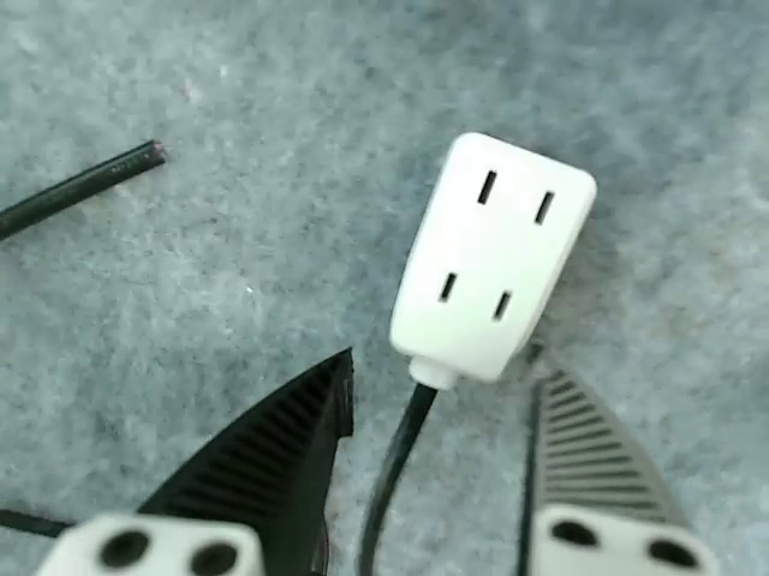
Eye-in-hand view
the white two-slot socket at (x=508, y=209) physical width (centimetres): 3.0
